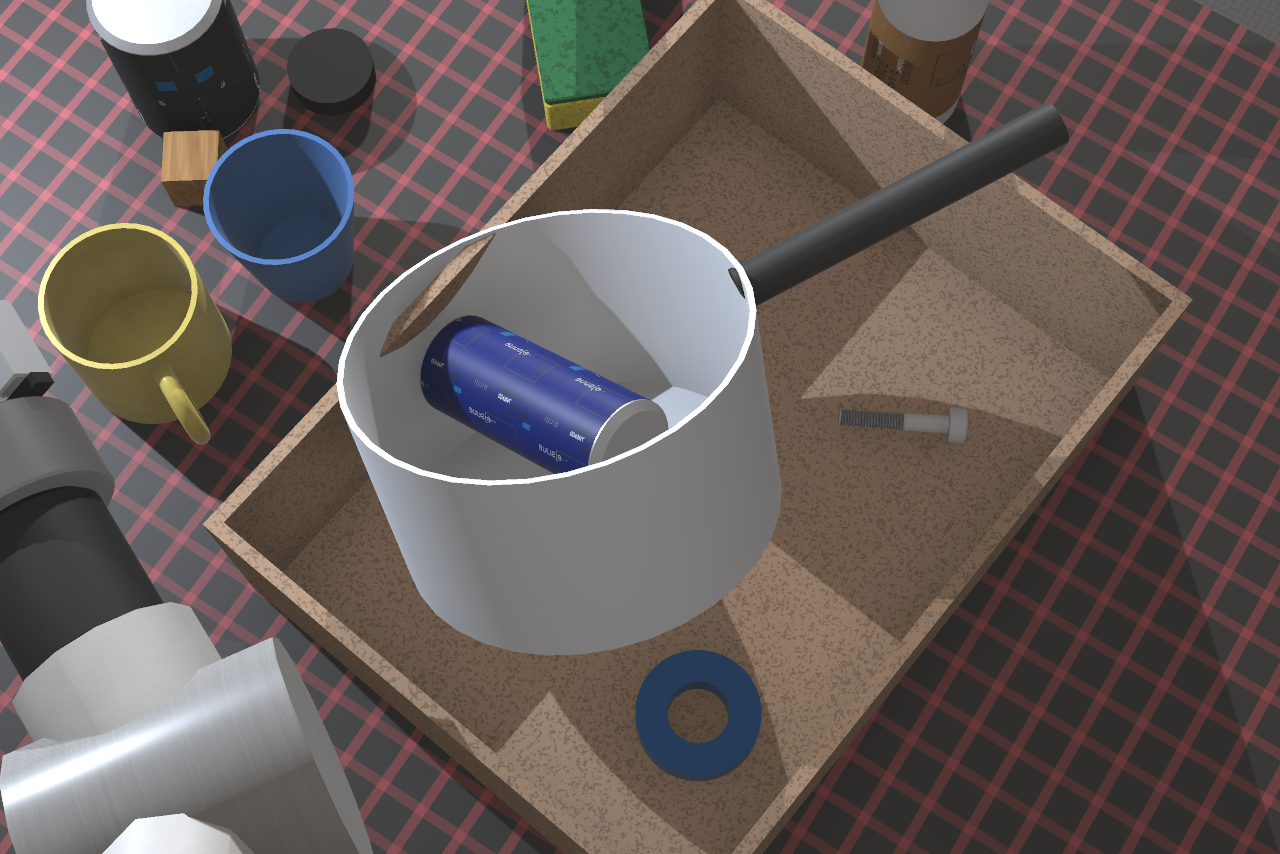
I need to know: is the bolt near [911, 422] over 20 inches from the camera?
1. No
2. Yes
2
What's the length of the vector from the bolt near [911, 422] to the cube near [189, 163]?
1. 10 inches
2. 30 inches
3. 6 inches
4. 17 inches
4
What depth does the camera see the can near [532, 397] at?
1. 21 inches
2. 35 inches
2
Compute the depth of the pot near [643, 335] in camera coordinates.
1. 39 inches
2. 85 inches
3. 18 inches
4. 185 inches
1
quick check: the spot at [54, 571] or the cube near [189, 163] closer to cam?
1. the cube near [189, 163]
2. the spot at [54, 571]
2
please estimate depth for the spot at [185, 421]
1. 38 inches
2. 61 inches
1
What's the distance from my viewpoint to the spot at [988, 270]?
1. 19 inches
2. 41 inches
2
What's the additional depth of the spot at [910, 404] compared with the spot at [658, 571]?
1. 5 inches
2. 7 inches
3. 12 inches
2
